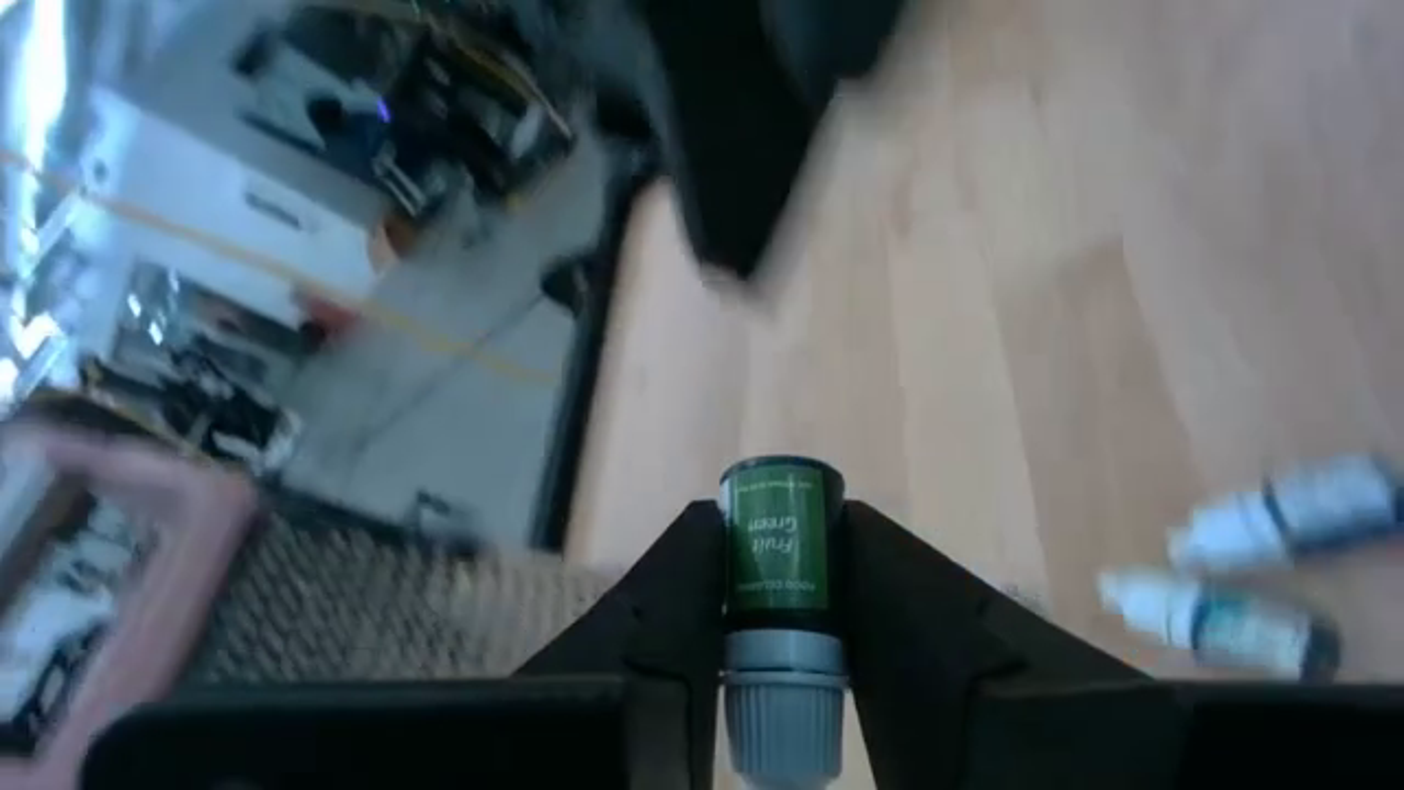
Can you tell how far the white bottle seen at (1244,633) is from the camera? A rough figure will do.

0.16 metres.

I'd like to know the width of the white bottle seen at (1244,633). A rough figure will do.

0.02 metres.

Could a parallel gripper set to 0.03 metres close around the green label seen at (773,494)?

Yes.

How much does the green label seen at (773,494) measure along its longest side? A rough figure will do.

0.02 metres.

